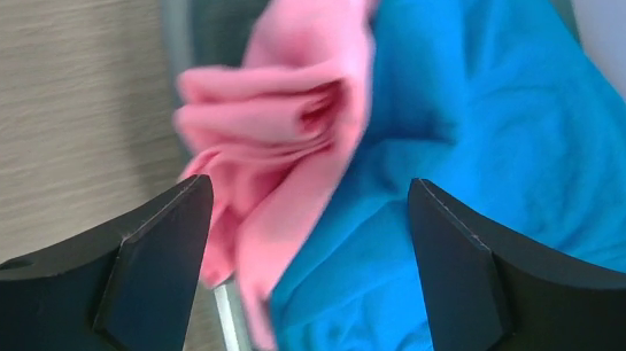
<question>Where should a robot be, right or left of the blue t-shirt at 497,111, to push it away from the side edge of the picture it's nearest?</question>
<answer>Right</answer>
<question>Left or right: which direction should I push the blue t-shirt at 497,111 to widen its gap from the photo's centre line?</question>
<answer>Right</answer>
